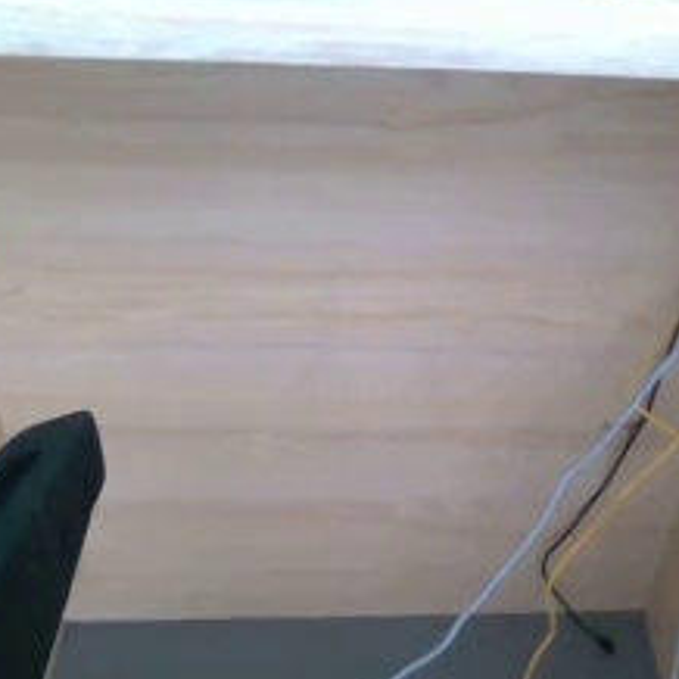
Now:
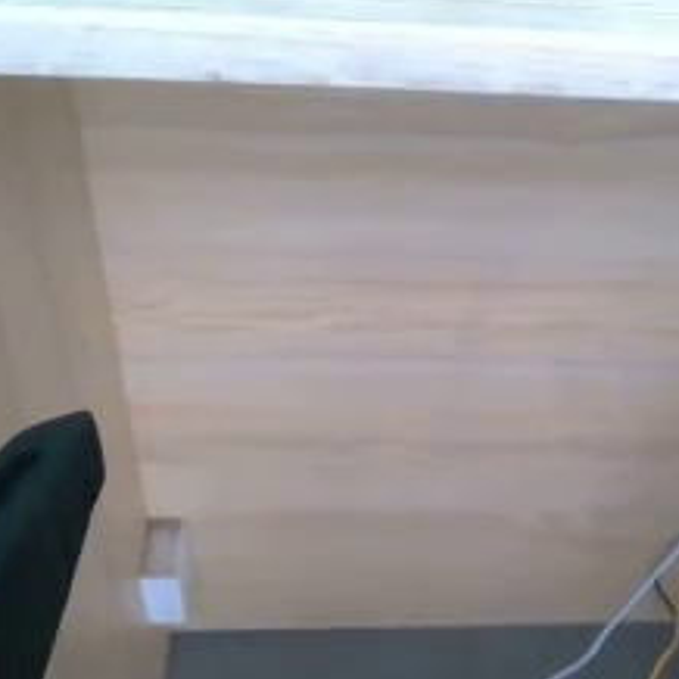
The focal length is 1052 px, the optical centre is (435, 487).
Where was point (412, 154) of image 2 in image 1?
[238, 139]
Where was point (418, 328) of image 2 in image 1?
[269, 314]
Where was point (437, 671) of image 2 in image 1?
[325, 660]
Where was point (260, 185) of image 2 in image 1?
[89, 170]
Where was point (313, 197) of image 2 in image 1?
[144, 182]
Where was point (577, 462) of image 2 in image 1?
[448, 450]
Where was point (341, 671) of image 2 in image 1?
[229, 659]
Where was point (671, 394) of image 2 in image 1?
[533, 381]
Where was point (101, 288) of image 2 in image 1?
out of view
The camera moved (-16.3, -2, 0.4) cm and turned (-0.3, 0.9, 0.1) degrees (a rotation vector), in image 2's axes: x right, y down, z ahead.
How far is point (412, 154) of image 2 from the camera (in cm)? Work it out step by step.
Match in image 1: (238, 139)
Lens distortion: small
Corrected for the turn = (238, 139) rotated by (0.3, -0.9, -0.1) degrees = (220, 132)
Disparity in x = 220 - 412 = -192 px
Pixels from centre = 220 - 435 = -215 px
Depth = (focal length * move right - pixels from centre * move ahead) / disparity = (1052 * (-16.3) - (-215) * 0.4) / (-192) = (-17147.6 - (-86)) / (-192) = -17061.6 / (-192) = 88.9 cm
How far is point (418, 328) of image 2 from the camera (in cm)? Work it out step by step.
Match in image 1: (269, 314)
Lens distortion: small
Corrected for the turn = (269, 314) rotated by (0.3, -0.9, -0.1) degrees = (252, 308)
Disparity in x = 252 - 418 = -166 px
Pixels from centre = 252 - 435 = -183 px
Depth = (focal length * move right - pixels from centre * move ahead) / disparity = (1052 * (-16.3) - (-183) * 0.4) / (-166) = (-17147.6 - (-73.2)) / (-166) = -17074.4 / (-166) = 102.9 cm
